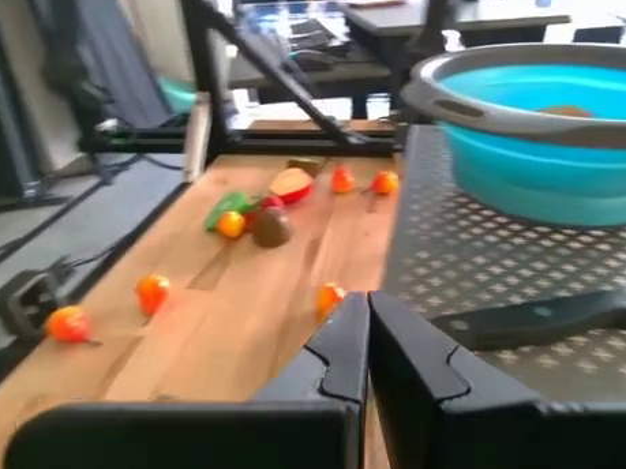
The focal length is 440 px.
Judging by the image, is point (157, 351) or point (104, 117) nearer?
point (157, 351)

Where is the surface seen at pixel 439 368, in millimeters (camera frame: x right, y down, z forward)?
(19, 20, 66)

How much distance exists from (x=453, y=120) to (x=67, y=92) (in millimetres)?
735

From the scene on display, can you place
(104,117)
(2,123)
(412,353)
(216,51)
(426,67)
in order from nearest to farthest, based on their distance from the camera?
(412,353)
(426,67)
(216,51)
(104,117)
(2,123)

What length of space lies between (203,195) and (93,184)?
7.939 ft

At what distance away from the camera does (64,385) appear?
0.368 meters

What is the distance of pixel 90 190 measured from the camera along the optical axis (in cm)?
265.4

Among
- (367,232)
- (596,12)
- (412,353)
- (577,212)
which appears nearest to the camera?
(412,353)

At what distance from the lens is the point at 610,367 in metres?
0.178

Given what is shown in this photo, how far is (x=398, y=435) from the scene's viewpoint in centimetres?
7.8

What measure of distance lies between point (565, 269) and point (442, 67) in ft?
0.548

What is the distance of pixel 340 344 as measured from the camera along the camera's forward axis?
75 mm

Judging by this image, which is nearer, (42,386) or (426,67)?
(426,67)

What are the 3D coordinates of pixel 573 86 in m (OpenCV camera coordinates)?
(0.207, -0.117, 0.340)

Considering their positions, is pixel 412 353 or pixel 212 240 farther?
pixel 212 240

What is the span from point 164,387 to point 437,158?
0.288 meters

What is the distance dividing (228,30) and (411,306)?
57.3cm

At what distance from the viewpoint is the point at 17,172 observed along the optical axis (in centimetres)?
257.3

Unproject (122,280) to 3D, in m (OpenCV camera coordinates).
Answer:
(-0.206, 0.049, 0.487)

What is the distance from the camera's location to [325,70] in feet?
3.133

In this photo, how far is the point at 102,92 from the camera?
0.784 m

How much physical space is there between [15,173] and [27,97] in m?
0.444

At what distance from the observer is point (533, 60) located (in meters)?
0.348
